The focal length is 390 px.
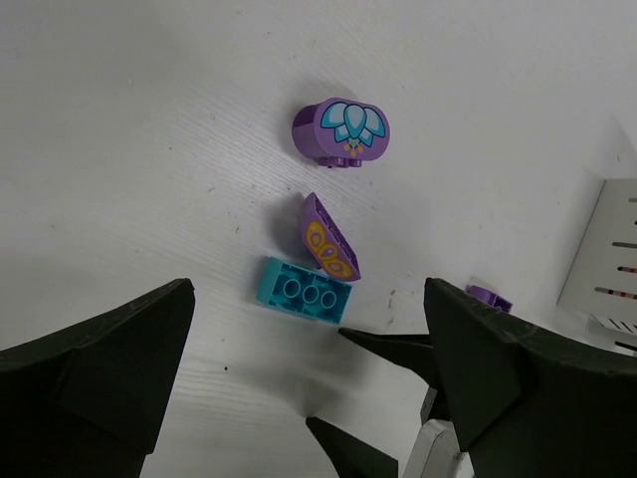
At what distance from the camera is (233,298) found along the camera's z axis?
0.266 metres

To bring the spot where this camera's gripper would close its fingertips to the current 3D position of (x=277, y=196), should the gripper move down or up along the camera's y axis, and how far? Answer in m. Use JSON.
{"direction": "up", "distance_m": 0.050}

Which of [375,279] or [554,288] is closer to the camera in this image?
[375,279]

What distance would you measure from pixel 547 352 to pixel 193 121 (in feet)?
0.735

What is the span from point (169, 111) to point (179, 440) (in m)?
0.213

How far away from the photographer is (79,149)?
0.683 ft

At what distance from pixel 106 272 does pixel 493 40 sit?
0.384 m

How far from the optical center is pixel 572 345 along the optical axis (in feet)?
0.270

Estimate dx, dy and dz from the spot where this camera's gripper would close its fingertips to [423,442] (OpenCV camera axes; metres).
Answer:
(0.048, 0.066, 0.011)

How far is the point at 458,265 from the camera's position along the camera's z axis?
38.3 centimetres

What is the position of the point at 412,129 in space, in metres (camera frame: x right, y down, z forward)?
(0.077, -0.097, 0.329)

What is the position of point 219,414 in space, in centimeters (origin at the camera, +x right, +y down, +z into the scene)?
(-7.2, 11.9, 27.2)

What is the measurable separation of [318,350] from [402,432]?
143 mm

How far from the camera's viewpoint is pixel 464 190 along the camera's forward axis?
14.68 inches

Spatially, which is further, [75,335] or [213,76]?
[213,76]

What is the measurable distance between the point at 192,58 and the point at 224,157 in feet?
0.199

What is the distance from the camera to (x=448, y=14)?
1.092 feet

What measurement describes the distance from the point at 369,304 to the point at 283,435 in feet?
0.408

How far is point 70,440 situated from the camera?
7.9 cm

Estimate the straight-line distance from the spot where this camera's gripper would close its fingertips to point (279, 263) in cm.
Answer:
11.3

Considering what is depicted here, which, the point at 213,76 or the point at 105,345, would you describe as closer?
the point at 105,345

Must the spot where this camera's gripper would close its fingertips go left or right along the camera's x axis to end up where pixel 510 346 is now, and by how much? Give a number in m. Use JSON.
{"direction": "right", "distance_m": 0.046}

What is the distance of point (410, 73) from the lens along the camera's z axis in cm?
32.0

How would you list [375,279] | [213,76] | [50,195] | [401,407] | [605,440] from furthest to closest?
[401,407], [375,279], [213,76], [50,195], [605,440]

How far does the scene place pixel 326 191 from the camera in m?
0.293

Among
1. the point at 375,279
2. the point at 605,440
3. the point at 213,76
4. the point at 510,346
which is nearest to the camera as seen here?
the point at 605,440

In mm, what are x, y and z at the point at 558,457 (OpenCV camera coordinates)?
(43, 38, 69)
